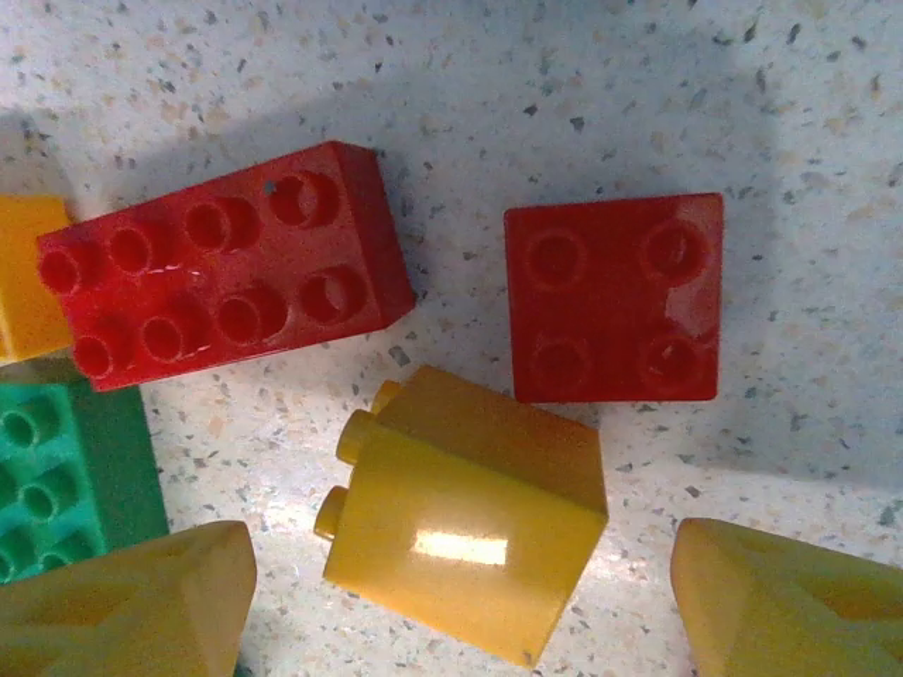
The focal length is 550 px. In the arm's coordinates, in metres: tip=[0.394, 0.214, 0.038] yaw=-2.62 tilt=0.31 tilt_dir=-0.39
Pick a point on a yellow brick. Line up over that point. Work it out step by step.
Yellow brick: at (464, 522)
Where the gripper would land: (461, 549)
Gap right in the picture ≈ 0.002 m
Gap up in the picture ≈ 0.009 m
Picture right, in the arm's axes = (cos(yaw), sin(yaw)) = (cos(-2.62), sin(-2.62)) = (-0.867, -0.498)
Picture up, in the arm's axes = (-sin(yaw), cos(yaw)) = (0.498, -0.867)
Move = gap right × picture right + gap up × picture up = 0.002 × (-0.867, -0.498) + 0.009 × (0.498, -0.867) = (0.003, -0.009) m
Goal = tip + move = (0.394, 0.214) + (0.003, -0.009) = (0.397, 0.205) m
Distance to move = √(0.003² + (-0.009)²) = 0.009 m
Lined up to begin with (within 0.02 m)? 0.009 < 0.02, so yes
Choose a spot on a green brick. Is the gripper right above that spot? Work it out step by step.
Green brick: at (64, 473)
Where the gripper would land: (461, 549)
Gap right in the picture ≈ -0.086 m
Gap up in the picture ≈ 0.002 m
Picture right, in the arm's axes = (cos(yaw), sin(yaw)) = (cos(-2.62), sin(-2.62)) = (-0.867, -0.498)
Picture up, in the arm's axes = (-sin(yaw), cos(yaw)) = (0.498, -0.867)
Move = gap right × picture right + gap up × picture up = -0.086 × (-0.867, -0.498) + 0.002 × (0.498, -0.867) = (0.076, 0.041) m
Goal = tip + move = (0.394, 0.214) + (0.076, 0.041) = (0.470, 0.255) m
Distance to move = √(0.076² + 0.041²) = 0.086 m
Lined up (within 0.02 m)? 0.086 ≥ 0.02, so no
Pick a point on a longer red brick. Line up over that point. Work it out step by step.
Longer red brick: at (226, 260)
Where the gripper would land: (461, 549)
Gap right in the picture ≈ -0.042 m
Gap up in the picture ≈ 0.047 m
Picture right, in the arm's axes = (cos(yaw), sin(yaw)) = (cos(-2.62), sin(-2.62)) = (-0.867, -0.498)
Picture up, in the arm's axes = (-sin(yaw), cos(yaw)) = (0.498, -0.867)
Move = gap right × picture right + gap up × picture up = -0.042 × (-0.867, -0.498) + 0.047 × (0.498, -0.867) = (0.060, -0.020) m
Goal = tip + move = (0.394, 0.214) + (0.060, -0.020) = (0.454, 0.194) m
Distance to move = √(0.060² + (-0.020)²) = 0.063 m
Lined up to begin with (within 0.02 m)? 0.063 ≥ 0.02, so no
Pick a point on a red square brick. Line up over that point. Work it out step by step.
Red square brick: at (617, 299)
Where the gripper would land: (461, 549)
Gap right in the picture ≈ 0.023 m
Gap up in the picture ≈ 0.042 m
Picture right, in the arm's axes = (cos(yaw), sin(yaw)) = (cos(-2.62), sin(-2.62)) = (-0.867, -0.498)
Picture up, in the arm's axes = (-sin(yaw), cos(yaw)) = (0.498, -0.867)
Move = gap right × picture right + gap up × picture up = 0.023 × (-0.867, -0.498) + 0.042 × (0.498, -0.867) = (0.001, -0.048) m
Goal = tip + move = (0.394, 0.214) + (0.001, -0.048) = (0.395, 0.166) m
Distance to move = √(0.001² + (-0.048)²) = 0.048 m
Lined up to begin with (within 0.02 m)? 0.048 ≥ 0.02, so no
